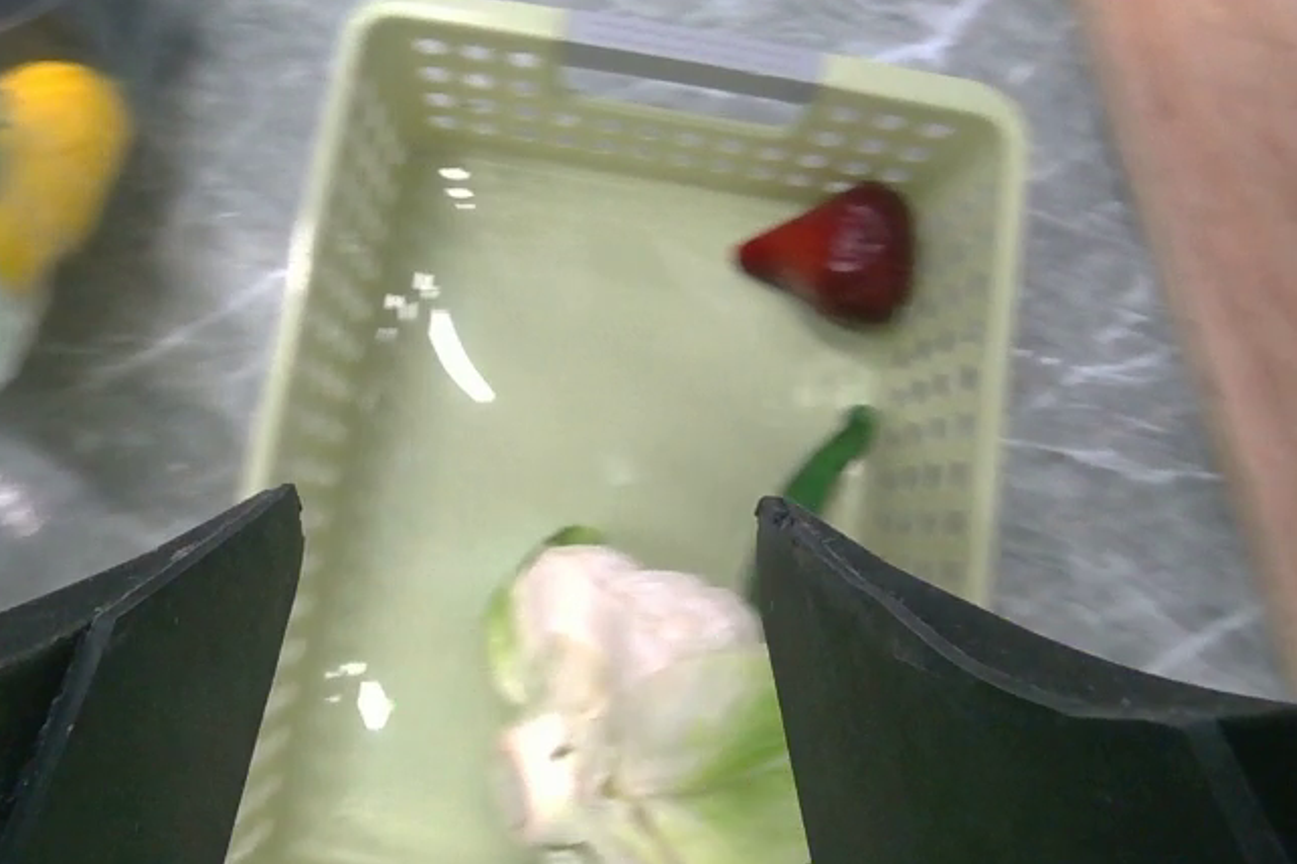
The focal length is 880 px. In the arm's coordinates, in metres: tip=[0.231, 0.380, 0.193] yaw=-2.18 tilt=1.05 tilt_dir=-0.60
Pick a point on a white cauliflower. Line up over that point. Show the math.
White cauliflower: at (634, 711)
Where the gripper would land: (551, 537)
Gap right in the picture: about 0.023 m
Gap up in the picture: about -0.046 m
Picture right, in the arm's axes = (cos(yaw), sin(yaw)) = (cos(-2.18), sin(-2.18)) = (-0.572, -0.820)
Picture up, in the arm's axes = (-sin(yaw), cos(yaw)) = (0.820, -0.572)
Move = gap right * picture right + gap up * picture up = 0.023 * (-0.572, -0.820) + (-0.046) * (0.820, -0.572) = (-0.051, 0.007) m
Goal = tip + move = (0.231, 0.380) + (-0.051, 0.007) = (0.180, 0.387) m
Distance to move = sqrt((-0.051)^2 + 0.007^2) = 0.051 m
Lined up before moving (within 0.02 m)? 0.051 >= 0.02, so no
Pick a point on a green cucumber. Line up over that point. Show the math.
Green cucumber: at (826, 464)
Where the gripper would land: (551, 537)
Gap right in the picture: about 0.100 m
Gap up in the picture: about 0.027 m
Picture right, in the arm's axes = (cos(yaw), sin(yaw)) = (cos(-2.18), sin(-2.18)) = (-0.572, -0.820)
Picture up, in the arm's axes = (-sin(yaw), cos(yaw)) = (0.820, -0.572)
Move = gap right * picture right + gap up * picture up = 0.100 * (-0.572, -0.820) + 0.027 * (0.820, -0.572) = (-0.035, -0.097) m
Goal = tip + move = (0.231, 0.380) + (-0.035, -0.097) = (0.196, 0.283) m
Distance to move = sqrt((-0.035)^2 + (-0.097)^2) = 0.103 m
Lined up before moving (within 0.02 m)? 0.103 >= 0.02, so no
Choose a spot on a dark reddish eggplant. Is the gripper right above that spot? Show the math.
Dark reddish eggplant: at (836, 251)
Where the gripper would land: (551, 537)
Gap right in the picture: about 0.097 m
Gap up in the picture: about 0.096 m
Picture right, in the arm's axes = (cos(yaw), sin(yaw)) = (cos(-2.18), sin(-2.18)) = (-0.572, -0.820)
Picture up, in the arm's axes = (-sin(yaw), cos(yaw)) = (0.820, -0.572)
Move = gap right * picture right + gap up * picture up = 0.097 * (-0.572, -0.820) + 0.096 * (0.820, -0.572) = (0.023, -0.134) m
Goal = tip + move = (0.231, 0.380) + (0.023, -0.134) = (0.254, 0.246) m
Distance to move = sqrt(0.023^2 + (-0.134)^2) = 0.136 m
Lined up (within 0.02 m)? 0.136 >= 0.02, so no
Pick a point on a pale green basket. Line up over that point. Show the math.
Pale green basket: at (693, 53)
Where the gripper would land: (551, 537)
Gap right in the picture: about 0.044 m
Gap up in the picture: about 0.143 m
Picture right, in the arm's axes = (cos(yaw), sin(yaw)) = (cos(-2.18), sin(-2.18)) = (-0.572, -0.820)
Picture up, in the arm's axes = (-sin(yaw), cos(yaw)) = (0.820, -0.572)
Move = gap right * picture right + gap up * picture up = 0.044 * (-0.572, -0.820) + 0.143 * (0.820, -0.572) = (0.092, -0.118) m
Goal = tip + move = (0.231, 0.380) + (0.092, -0.118) = (0.323, 0.262) m
Distance to move = sqrt(0.092^2 + (-0.118)^2) = 0.150 m
Lined up before moving (within 0.02 m)? 0.150 >= 0.02, so no
